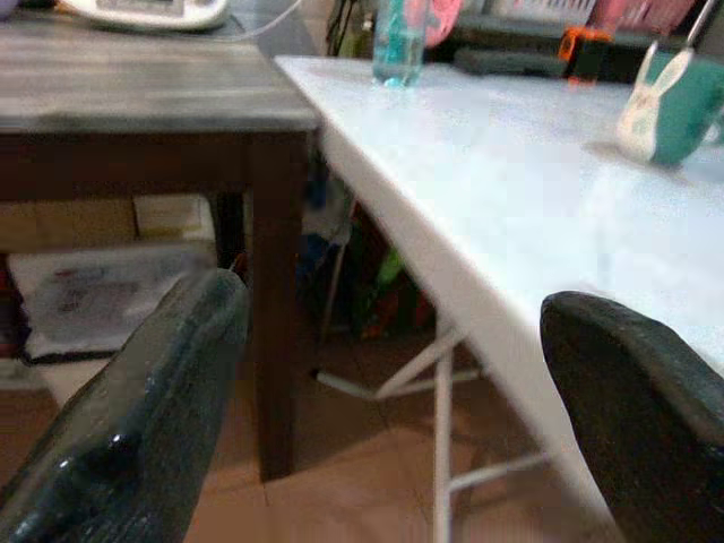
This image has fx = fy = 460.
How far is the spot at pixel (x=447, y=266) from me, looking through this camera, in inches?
approximately 11.2 inches
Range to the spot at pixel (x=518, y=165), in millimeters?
approximately 413 millimeters
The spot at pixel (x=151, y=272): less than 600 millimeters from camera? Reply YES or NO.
NO
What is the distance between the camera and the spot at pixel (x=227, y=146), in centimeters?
approximately 46.9 centimeters
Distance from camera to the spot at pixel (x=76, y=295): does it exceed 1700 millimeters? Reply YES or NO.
NO
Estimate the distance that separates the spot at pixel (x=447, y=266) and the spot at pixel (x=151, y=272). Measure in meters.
approximately 0.838 meters
